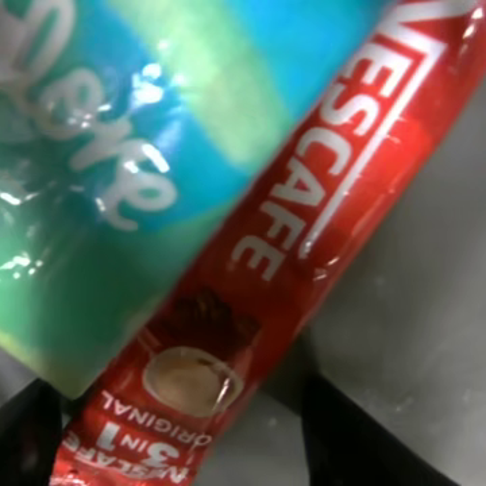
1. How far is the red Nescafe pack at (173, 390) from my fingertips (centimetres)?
1.2
